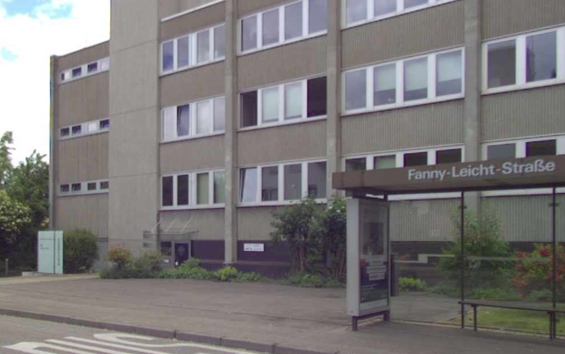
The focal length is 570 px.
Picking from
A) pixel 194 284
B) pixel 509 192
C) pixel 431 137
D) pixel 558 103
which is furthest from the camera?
pixel 194 284

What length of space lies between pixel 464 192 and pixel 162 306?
7536 millimetres

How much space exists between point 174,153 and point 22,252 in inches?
489

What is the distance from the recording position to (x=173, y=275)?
25049 millimetres

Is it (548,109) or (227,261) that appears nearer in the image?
(548,109)

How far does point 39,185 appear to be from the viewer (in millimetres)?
32574

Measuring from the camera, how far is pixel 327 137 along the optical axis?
22840 millimetres

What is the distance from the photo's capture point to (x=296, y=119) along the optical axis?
24.3 m

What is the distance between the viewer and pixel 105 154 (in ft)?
98.3

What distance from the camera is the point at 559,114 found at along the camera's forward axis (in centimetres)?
1927

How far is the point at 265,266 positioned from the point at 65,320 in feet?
43.1

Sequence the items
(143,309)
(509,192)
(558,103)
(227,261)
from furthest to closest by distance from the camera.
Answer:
(227,261), (558,103), (143,309), (509,192)

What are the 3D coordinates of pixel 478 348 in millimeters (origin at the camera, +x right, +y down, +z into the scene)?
(2786, 2425, 8734)

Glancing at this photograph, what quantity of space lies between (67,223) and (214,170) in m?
10.9

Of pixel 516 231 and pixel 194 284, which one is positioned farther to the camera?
pixel 194 284

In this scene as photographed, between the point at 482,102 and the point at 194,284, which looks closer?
the point at 482,102

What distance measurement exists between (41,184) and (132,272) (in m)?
14.2

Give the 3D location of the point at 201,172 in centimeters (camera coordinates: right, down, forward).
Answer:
(-376, -22, 2638)

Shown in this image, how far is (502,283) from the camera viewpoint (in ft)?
57.2

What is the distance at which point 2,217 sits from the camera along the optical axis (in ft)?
92.1

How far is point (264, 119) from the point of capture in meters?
25.0

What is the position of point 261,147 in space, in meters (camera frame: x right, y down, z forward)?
(-0.96, -1.19, 24.76)

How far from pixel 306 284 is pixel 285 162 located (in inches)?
229
